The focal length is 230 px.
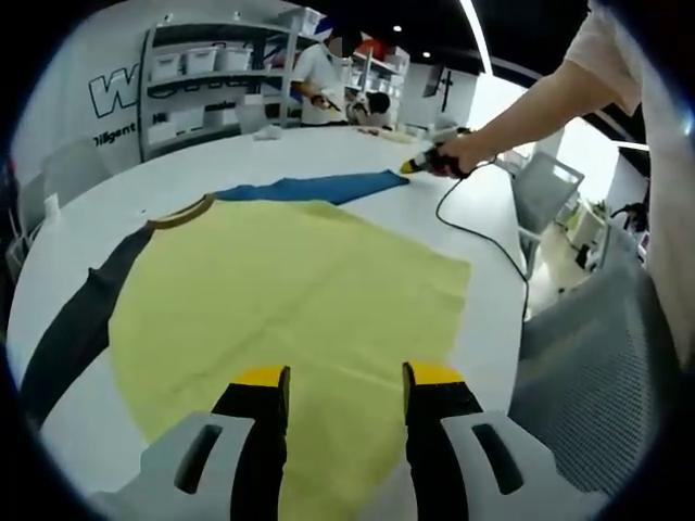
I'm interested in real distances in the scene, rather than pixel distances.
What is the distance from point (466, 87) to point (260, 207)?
5.998 m

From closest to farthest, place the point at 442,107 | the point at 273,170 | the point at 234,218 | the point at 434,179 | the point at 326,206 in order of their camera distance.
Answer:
the point at 234,218 < the point at 326,206 < the point at 273,170 < the point at 434,179 < the point at 442,107

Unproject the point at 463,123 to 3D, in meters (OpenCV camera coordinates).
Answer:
(2.594, -3.207, 4.242)

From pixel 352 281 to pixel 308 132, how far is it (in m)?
1.074

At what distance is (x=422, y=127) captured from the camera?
5.513 ft

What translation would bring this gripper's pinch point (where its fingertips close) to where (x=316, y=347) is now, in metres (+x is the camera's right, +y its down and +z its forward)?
(-0.026, 0.019, 0.048)

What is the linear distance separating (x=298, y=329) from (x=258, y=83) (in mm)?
3168

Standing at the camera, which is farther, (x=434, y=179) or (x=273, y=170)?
(x=434, y=179)

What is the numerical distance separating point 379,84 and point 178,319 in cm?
444.7

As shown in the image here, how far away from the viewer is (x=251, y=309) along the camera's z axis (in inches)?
7.45

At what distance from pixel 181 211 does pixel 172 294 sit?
0.627ft

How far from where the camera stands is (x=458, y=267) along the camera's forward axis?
0.286 meters

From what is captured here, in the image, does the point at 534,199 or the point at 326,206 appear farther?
the point at 534,199

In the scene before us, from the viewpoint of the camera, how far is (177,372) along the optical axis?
12.5 cm

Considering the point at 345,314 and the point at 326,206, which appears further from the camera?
the point at 326,206

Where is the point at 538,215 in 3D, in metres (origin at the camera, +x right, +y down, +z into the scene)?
(0.755, -0.182, 0.699)

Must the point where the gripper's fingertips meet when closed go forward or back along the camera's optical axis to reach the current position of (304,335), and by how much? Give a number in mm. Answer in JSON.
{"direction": "forward", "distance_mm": 55}

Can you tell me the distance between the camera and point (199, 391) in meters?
0.121

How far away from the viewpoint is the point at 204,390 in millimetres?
123

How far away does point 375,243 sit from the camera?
0.300 metres

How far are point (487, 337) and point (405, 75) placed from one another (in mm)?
5705

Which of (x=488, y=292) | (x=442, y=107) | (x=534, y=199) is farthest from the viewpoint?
(x=442, y=107)

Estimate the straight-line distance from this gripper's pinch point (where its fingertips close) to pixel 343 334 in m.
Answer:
0.063

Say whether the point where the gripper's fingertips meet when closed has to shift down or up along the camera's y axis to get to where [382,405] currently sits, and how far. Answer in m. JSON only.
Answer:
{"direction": "down", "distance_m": 0.054}

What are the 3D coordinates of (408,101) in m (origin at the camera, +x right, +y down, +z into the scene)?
(1.246, -3.496, 4.092)

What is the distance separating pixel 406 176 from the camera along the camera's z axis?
0.589 meters

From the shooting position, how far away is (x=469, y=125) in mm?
4174
